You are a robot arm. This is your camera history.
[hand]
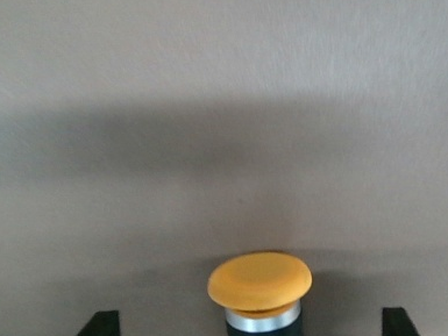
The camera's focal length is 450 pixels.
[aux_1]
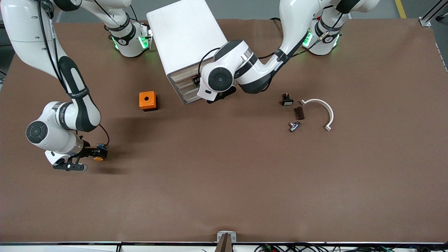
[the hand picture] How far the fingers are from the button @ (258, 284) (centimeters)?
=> 1.2 centimetres
